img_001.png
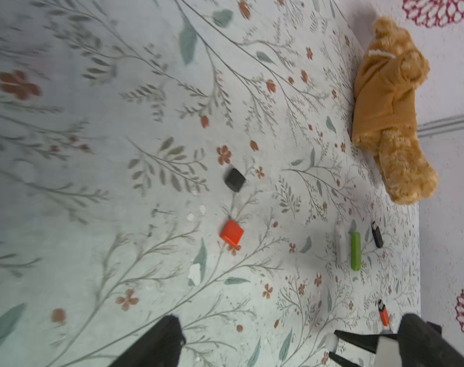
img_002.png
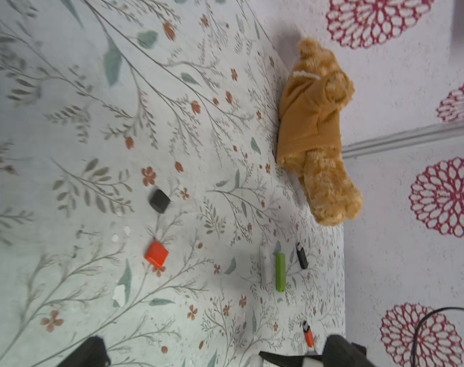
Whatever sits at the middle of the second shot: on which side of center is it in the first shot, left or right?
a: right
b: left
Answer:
a
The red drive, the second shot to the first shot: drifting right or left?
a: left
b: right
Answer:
b
